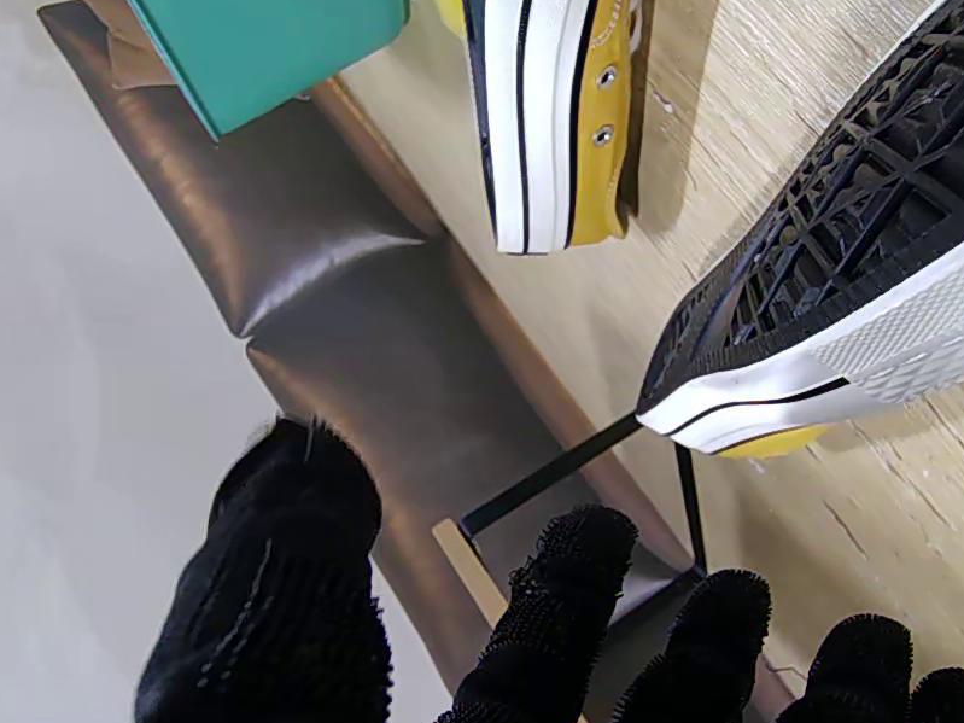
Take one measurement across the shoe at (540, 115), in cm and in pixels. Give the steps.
Physical size ≈ 5.7 cm
Endpoints: (478, 115), (627, 115)
Apparent size = 627 - 478 = 149 px
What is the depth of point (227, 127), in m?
0.418
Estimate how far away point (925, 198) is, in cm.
10.8
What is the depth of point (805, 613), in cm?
38.7
